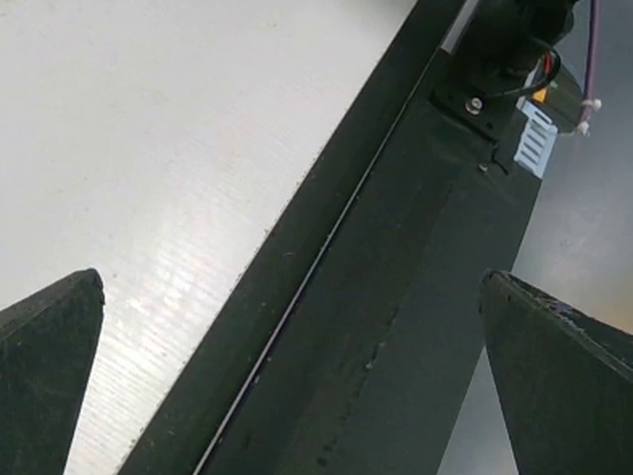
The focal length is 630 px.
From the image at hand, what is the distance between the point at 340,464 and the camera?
0.377 meters

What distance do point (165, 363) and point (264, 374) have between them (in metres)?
0.060

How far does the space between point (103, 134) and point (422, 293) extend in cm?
23.8

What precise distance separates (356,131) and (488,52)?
0.149 meters

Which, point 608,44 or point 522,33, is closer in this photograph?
point 522,33

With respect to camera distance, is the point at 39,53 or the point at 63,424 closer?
the point at 63,424

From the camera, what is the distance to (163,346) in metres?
0.364

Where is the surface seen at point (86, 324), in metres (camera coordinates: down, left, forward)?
(0.019, 0.050, 0.137)

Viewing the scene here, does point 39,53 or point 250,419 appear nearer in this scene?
point 250,419

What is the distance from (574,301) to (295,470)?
0.262m

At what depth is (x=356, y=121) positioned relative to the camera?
0.482 metres

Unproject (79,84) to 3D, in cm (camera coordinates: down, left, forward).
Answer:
(-9.9, 15.4, 40.1)

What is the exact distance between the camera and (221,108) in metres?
0.437

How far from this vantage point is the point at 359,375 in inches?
15.84

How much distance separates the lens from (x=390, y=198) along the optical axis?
46.3cm

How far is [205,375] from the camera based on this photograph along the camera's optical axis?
1.209 feet

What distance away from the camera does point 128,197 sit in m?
0.387

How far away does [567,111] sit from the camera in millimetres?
577

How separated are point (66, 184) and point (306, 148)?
167mm

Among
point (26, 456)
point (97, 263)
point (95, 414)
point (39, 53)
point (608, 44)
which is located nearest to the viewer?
point (26, 456)

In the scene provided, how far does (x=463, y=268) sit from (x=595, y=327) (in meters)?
0.361

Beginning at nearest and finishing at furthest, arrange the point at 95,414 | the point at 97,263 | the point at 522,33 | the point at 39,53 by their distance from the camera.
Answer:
the point at 95,414, the point at 97,263, the point at 39,53, the point at 522,33

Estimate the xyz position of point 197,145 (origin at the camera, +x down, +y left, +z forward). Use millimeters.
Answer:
(-62, 80, 419)
